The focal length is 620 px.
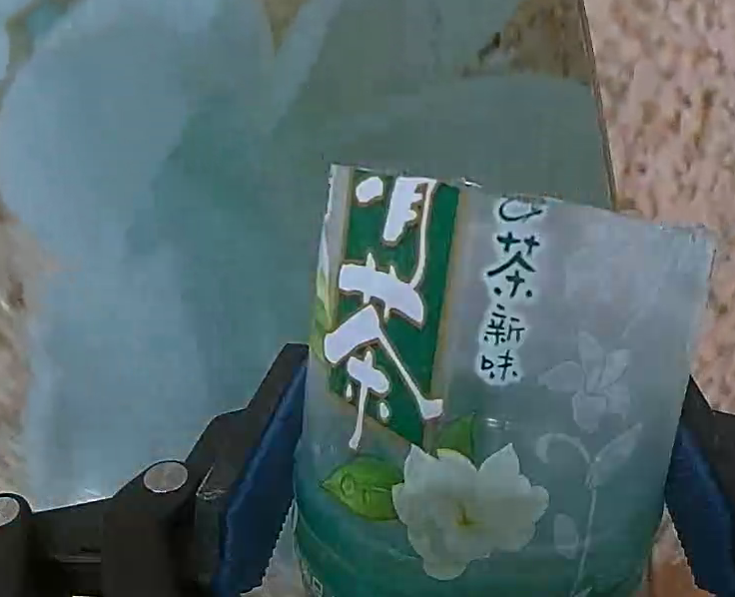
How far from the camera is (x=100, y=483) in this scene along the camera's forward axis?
0.169m

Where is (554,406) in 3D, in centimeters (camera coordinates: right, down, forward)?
(2.1, 1.3, 6.6)

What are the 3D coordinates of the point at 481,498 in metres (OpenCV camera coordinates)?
(0.012, 0.024, 0.069)

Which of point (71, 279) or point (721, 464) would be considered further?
point (71, 279)

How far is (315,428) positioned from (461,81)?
0.349ft

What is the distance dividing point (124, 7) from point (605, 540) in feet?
0.534

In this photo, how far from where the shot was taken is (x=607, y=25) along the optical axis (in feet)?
0.494

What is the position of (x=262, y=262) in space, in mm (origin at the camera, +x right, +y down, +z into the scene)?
(-28, -9, 159)

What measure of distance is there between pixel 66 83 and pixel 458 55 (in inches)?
4.29

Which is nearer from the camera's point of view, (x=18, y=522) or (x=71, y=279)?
(x=18, y=522)

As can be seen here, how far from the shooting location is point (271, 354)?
164 mm

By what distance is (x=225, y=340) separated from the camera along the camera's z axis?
16.3 cm

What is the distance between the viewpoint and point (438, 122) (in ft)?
0.506

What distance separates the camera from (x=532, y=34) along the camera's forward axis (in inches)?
5.93

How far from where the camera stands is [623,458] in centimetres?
7.1

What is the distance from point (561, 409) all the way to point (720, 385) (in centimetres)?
14.1

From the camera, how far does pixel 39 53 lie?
0.476 feet

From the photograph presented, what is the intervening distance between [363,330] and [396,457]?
0.052 feet

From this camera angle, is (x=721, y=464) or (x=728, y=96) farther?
(x=728, y=96)

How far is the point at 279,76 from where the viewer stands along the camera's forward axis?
0.492 ft

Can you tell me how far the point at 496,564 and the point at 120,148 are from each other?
0.135 metres
